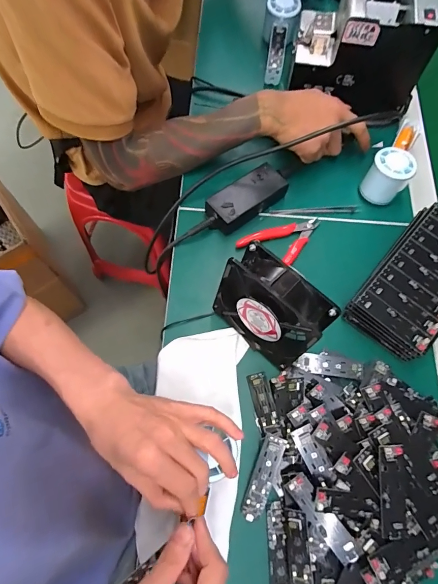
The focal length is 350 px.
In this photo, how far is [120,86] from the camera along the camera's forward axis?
1.431ft

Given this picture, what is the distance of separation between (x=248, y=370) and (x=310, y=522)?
0.169 meters

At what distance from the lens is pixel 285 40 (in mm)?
628

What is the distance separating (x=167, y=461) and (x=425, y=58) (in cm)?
60.1

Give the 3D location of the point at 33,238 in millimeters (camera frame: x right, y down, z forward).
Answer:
(-754, -206, 1398)

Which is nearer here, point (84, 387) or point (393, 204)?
point (84, 387)

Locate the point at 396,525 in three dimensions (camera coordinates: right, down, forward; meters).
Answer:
(0.172, 0.229, 0.330)

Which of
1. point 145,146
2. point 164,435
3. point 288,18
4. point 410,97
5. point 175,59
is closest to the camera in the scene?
point 164,435

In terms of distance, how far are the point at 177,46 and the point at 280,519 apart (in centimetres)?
129.9

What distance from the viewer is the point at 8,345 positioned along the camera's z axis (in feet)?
1.142

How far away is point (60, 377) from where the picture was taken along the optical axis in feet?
1.099

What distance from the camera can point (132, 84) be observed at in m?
0.461

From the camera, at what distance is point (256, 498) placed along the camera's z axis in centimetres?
36.4

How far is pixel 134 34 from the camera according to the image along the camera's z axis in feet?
1.650

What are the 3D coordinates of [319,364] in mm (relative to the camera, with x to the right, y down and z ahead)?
(123, 92, 426)

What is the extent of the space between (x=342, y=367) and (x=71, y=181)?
79.0 cm

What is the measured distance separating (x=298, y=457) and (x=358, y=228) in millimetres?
346

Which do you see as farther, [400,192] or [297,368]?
[400,192]

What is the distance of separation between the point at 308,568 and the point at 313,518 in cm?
4.6

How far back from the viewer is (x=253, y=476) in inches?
14.59

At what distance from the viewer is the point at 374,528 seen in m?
0.338

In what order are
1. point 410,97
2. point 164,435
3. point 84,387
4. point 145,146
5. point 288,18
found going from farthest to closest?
point 288,18 → point 410,97 → point 145,146 → point 84,387 → point 164,435

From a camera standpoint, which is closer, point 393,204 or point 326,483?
point 326,483
